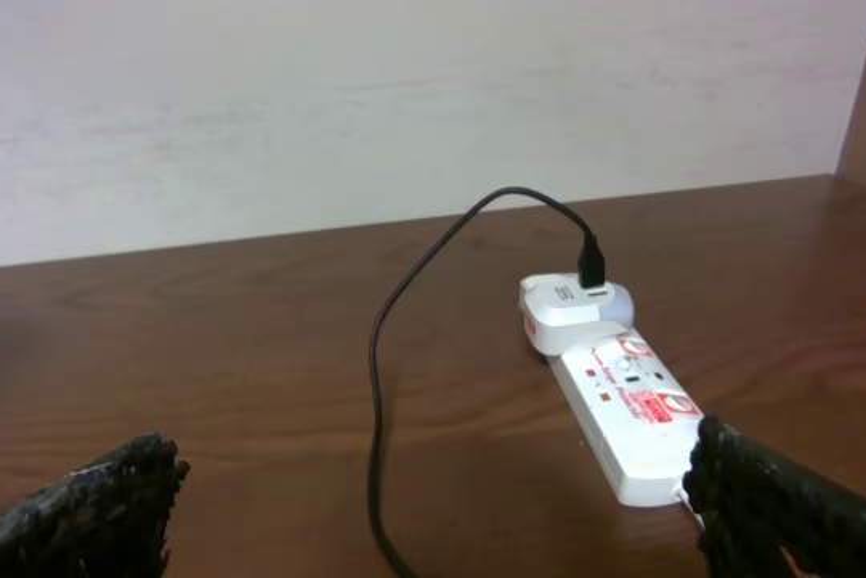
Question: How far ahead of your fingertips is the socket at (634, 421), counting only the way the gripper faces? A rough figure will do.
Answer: approximately 0.16 m

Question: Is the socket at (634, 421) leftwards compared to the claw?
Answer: no

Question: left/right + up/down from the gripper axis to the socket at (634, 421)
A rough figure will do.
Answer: 0.12 m right, 0.11 m down

